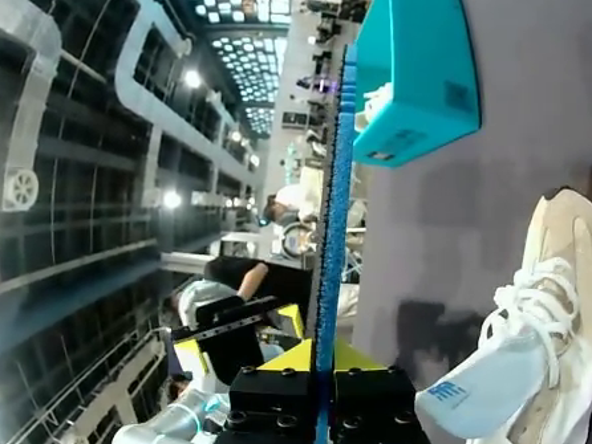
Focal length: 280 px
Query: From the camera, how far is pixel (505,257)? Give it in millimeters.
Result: 259 mm
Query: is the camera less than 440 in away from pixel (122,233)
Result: yes
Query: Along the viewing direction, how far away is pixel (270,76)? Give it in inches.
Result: 267.4 in
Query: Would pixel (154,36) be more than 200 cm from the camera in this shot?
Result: yes
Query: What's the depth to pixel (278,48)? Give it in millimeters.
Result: 6074 mm
